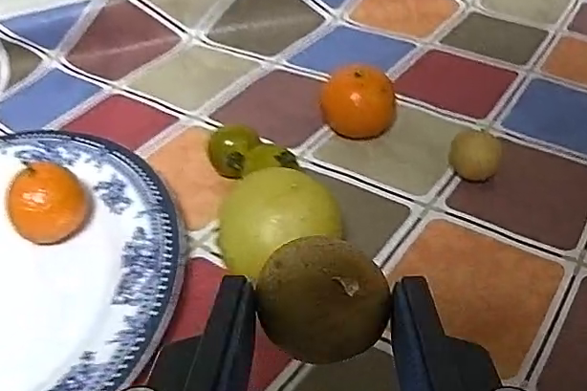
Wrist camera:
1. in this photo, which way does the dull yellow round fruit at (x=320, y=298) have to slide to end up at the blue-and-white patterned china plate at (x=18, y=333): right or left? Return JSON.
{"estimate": "left"}
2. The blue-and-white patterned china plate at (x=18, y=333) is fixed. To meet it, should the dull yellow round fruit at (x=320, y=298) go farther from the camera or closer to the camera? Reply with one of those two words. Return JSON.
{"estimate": "farther"}
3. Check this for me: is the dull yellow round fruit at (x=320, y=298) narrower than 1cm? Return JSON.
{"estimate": false}
